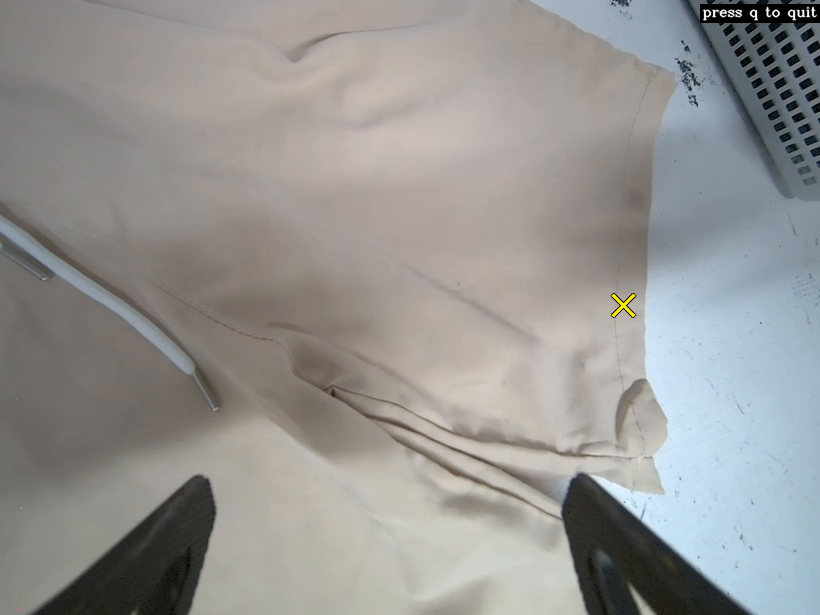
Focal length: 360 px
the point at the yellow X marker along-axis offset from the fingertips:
15.5 cm
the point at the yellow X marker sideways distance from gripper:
Right by 16.7 cm
